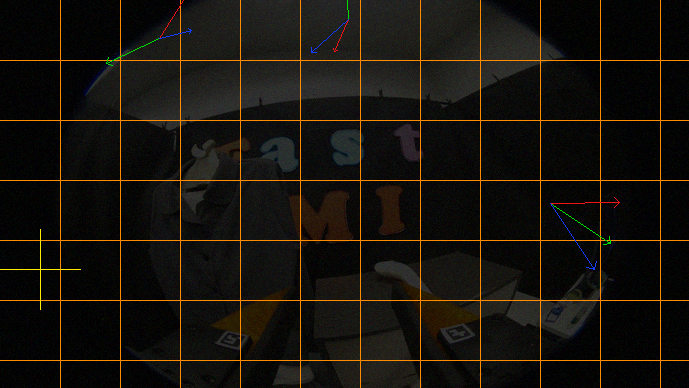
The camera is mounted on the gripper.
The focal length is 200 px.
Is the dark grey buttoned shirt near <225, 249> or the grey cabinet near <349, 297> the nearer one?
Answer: The dark grey buttoned shirt.
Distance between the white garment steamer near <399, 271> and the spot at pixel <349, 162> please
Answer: 85.1 centimeters.
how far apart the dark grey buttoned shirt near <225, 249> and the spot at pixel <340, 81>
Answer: 184.7 centimeters.
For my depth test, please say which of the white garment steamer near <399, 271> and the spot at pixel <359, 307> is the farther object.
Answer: The white garment steamer near <399, 271>.
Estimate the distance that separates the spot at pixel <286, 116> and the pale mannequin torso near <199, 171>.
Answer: 88.9 centimeters.
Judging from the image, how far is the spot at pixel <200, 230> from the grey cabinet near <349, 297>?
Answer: 44.7 centimeters.
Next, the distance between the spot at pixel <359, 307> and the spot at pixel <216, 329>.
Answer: 45.0 centimeters.
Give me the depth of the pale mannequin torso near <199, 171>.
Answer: 44.3 centimeters.
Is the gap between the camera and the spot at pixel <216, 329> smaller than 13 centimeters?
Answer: Yes.
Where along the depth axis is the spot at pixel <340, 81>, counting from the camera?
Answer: 161.1 centimeters.
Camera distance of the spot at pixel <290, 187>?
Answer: 115.1 centimeters.
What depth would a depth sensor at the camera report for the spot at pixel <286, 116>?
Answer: 117.5 centimeters.
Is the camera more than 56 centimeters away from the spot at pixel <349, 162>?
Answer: Yes.
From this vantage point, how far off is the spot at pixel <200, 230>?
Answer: 39.4 centimeters.
